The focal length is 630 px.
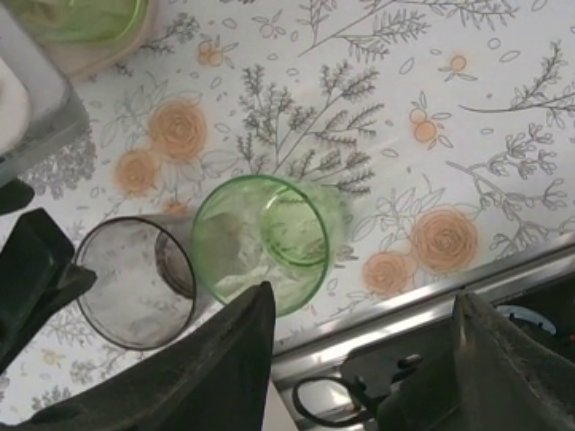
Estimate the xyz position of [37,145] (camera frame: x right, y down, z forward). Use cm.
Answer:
(-7.4, -2.1, 19.7)

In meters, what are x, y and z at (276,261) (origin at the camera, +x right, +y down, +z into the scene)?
(-0.006, 0.029, 0.398)

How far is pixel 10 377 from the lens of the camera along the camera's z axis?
48.0 cm

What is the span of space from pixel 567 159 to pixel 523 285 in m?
0.077

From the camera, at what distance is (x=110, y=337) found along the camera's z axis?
0.353 meters

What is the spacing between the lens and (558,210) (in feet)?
1.118

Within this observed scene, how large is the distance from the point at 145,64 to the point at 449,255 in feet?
0.737

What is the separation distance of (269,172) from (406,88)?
99mm

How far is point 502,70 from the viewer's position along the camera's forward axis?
1.116 ft

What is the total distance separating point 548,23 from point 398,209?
0.440 ft

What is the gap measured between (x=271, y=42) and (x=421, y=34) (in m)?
0.090

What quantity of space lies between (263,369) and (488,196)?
253 millimetres

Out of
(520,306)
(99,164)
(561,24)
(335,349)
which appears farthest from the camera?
(99,164)

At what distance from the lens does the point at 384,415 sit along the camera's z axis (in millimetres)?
267

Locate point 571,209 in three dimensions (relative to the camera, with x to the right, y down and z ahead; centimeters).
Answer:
(16.1, -0.4, 33.8)

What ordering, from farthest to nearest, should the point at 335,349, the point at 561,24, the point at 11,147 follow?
the point at 335,349 > the point at 561,24 > the point at 11,147

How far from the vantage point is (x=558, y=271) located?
345 mm

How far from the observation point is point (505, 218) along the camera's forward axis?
351 mm

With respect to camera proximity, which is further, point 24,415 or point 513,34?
point 24,415

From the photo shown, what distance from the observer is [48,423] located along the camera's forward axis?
0.234 feet

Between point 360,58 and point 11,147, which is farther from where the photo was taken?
point 360,58

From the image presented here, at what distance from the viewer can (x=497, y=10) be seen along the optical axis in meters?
0.337

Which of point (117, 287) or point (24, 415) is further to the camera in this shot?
point (24, 415)
